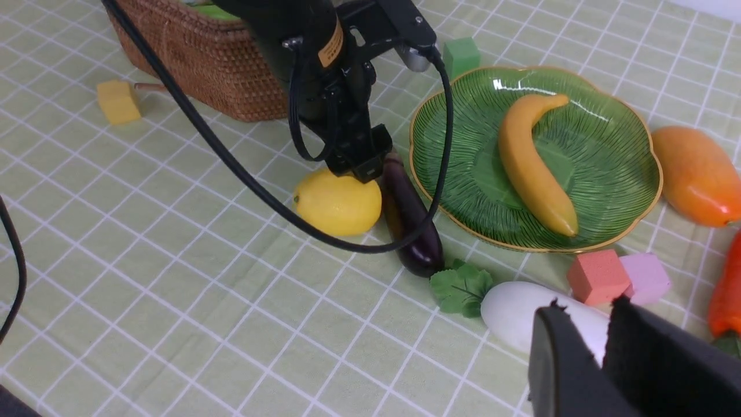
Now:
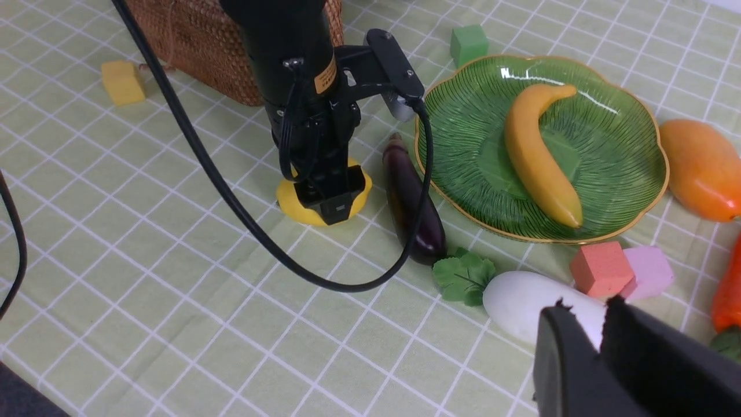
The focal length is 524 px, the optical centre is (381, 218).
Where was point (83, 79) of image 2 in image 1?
[79, 99]
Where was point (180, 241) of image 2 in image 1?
[177, 258]
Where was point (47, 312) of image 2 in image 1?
[45, 334]
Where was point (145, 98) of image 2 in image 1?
[140, 117]
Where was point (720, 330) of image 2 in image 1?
[716, 336]
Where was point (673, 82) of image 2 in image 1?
[664, 89]
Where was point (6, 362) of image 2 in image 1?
[5, 384]
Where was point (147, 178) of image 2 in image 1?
[144, 196]
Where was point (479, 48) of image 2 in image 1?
[471, 60]
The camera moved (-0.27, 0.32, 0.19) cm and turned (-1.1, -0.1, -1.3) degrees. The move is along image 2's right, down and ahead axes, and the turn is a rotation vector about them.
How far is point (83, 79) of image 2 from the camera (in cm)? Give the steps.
Match in image 1: (79, 99)
Lens distortion: small
Corrected for the turn = (79, 99) rotated by (1.1, 0.1, 1.3) degrees = (82, 82)
Parallax in y = 82 − 79 = 3 px, too small to triangulate
Estimated depth ≈ 63.6 cm
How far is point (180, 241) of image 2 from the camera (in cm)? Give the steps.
Match in image 1: (177, 258)
Lens distortion: small
Corrected for the turn = (177, 258) rotated by (1.1, 0.1, 1.3) degrees = (178, 243)
Parallax in x = 178 − 180 = -2 px, too small to triangulate
Estimated depth ≈ 50.8 cm
